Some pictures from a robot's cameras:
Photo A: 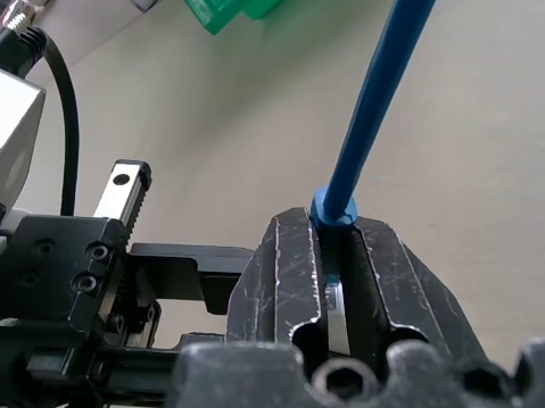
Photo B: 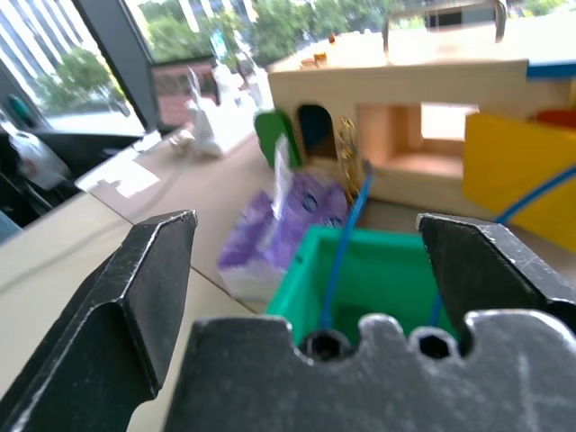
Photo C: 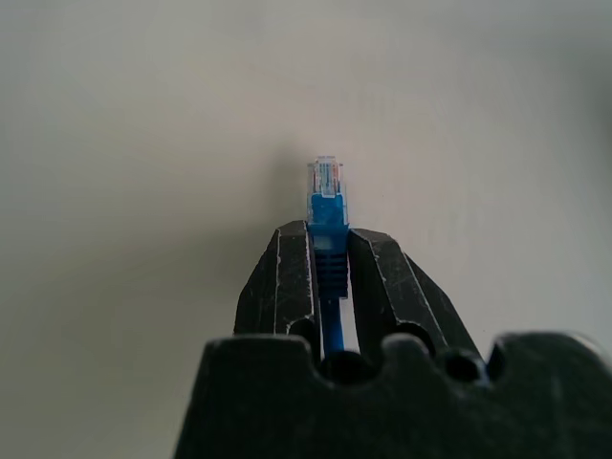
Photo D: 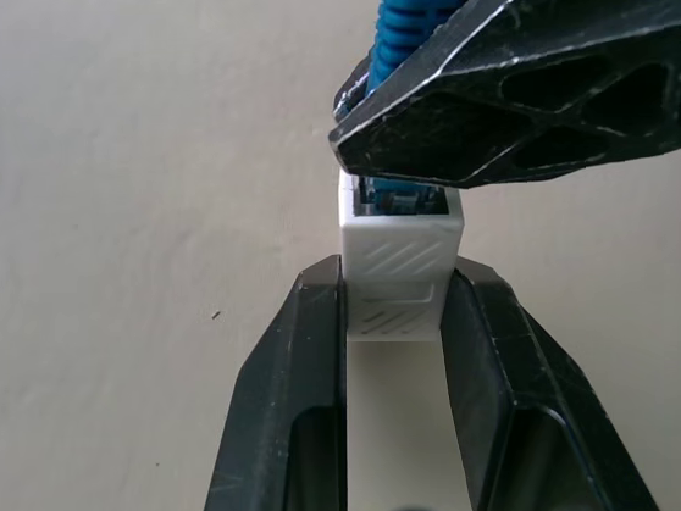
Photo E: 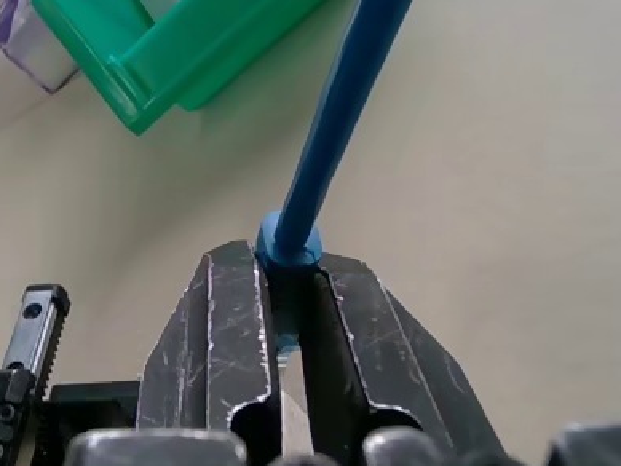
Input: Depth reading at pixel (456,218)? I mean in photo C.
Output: The camera is 0.126 m from pixel (456,218).
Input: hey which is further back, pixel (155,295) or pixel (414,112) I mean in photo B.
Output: pixel (414,112)
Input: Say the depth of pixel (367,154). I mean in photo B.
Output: I'd estimate 0.352 m.
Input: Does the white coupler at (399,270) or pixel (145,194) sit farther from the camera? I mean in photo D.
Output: Pixel (145,194).
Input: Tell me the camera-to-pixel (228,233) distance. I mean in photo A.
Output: Maybe 0.206 m.
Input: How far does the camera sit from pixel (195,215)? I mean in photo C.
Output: The depth is 0.110 m.
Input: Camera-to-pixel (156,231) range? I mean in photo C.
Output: I'd estimate 0.107 m.
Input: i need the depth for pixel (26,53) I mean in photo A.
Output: Roughly 0.119 m from the viewpoint.
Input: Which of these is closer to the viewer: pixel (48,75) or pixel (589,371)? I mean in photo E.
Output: Pixel (589,371) is closer.
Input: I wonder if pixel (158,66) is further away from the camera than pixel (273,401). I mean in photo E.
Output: Yes
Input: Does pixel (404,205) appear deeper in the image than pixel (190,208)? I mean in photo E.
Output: No
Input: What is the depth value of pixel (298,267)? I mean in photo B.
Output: Estimated at 0.241 m.
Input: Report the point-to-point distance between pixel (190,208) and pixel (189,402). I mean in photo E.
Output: Approximately 0.196 m.
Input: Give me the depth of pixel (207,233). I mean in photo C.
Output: It's roughly 0.107 m from the lens.
